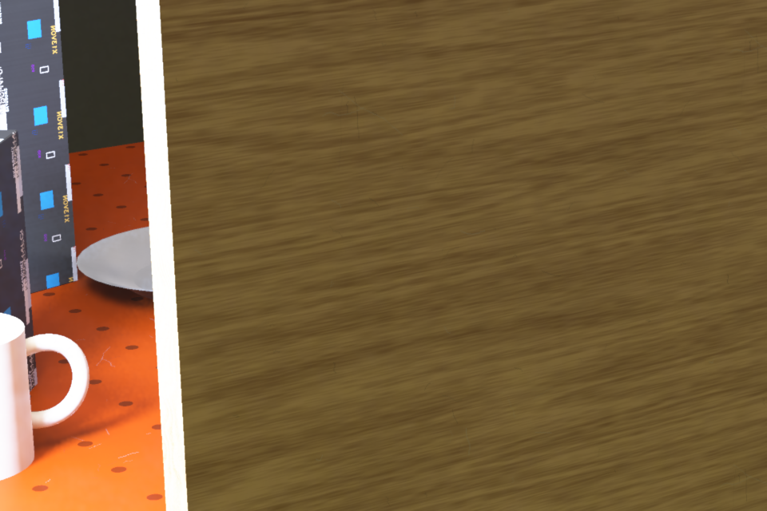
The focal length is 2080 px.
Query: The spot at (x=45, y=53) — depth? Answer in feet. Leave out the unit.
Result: 4.9
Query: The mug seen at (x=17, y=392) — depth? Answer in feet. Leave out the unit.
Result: 3.9
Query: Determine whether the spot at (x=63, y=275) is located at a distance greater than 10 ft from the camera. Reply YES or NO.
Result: NO
